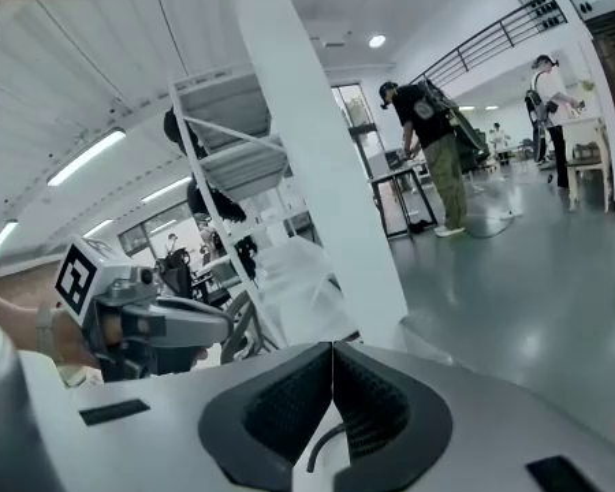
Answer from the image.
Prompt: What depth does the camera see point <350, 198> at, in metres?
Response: Roughly 0.90 m.

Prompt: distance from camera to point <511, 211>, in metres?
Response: Roughly 1.47 m.

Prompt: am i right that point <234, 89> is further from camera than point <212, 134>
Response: No.

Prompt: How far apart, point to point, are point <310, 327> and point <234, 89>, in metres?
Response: Roughly 1.69 m.

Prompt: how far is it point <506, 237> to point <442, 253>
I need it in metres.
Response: Roughly 0.55 m.

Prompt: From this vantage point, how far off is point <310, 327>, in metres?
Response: Roughly 1.46 m.

